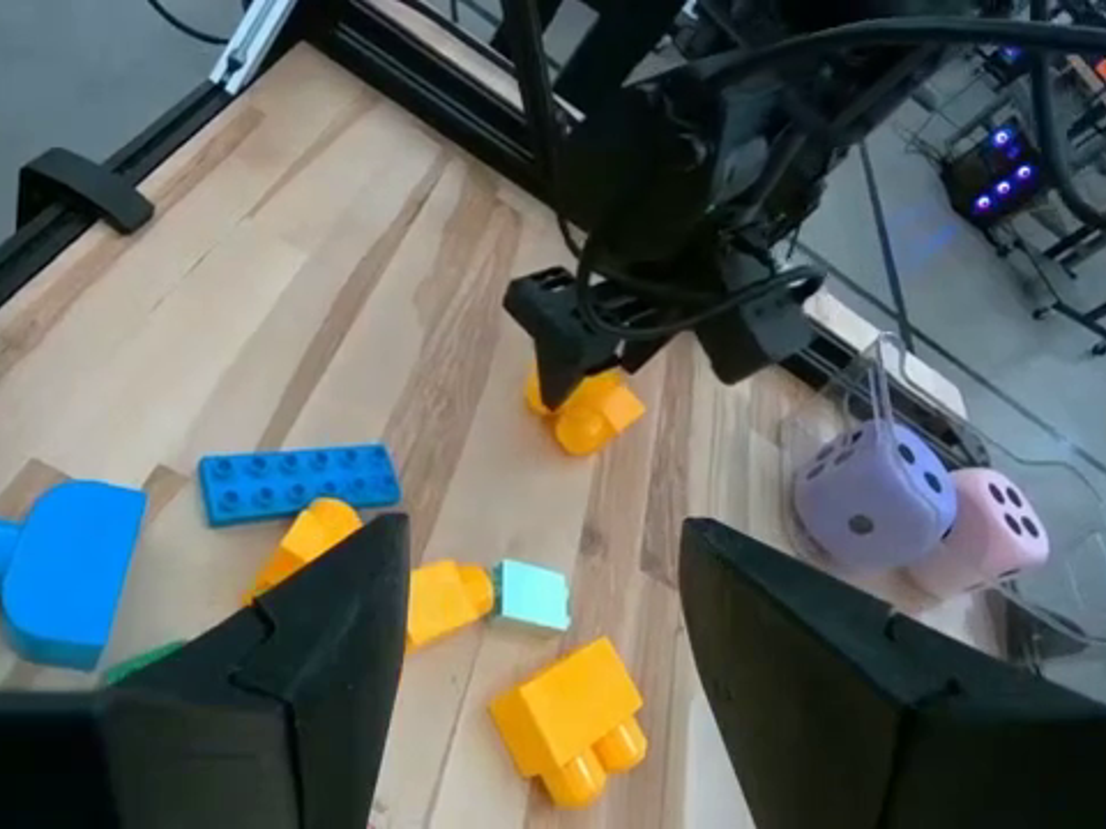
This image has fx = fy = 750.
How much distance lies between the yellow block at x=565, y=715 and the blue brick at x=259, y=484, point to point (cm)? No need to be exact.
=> About 18 cm apart.
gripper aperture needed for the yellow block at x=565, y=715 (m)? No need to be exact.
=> 0.07 m or so.
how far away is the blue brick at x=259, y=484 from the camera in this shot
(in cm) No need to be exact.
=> Estimated at 35 cm.
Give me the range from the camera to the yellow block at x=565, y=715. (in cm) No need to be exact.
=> About 34 cm from the camera.
